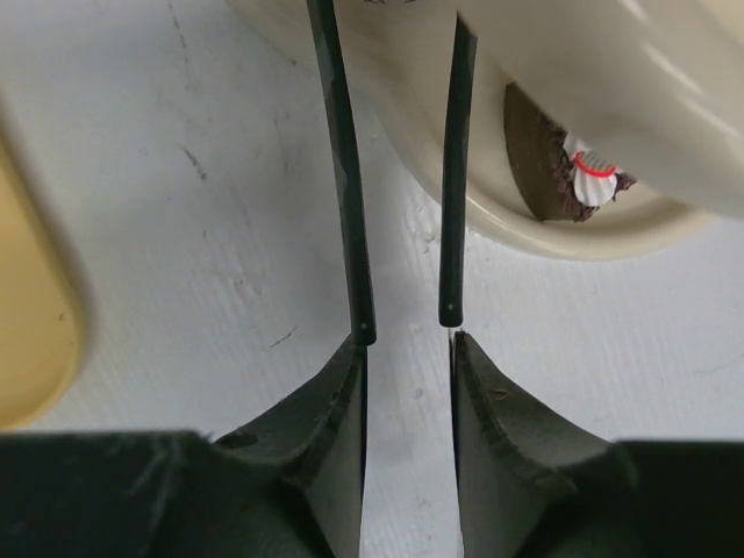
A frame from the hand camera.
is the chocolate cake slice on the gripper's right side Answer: yes
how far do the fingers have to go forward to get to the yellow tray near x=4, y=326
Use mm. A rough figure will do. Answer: 15 mm
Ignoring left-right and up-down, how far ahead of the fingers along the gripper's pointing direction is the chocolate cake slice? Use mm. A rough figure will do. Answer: 49 mm
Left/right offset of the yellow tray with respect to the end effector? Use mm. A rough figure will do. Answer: left 139 mm
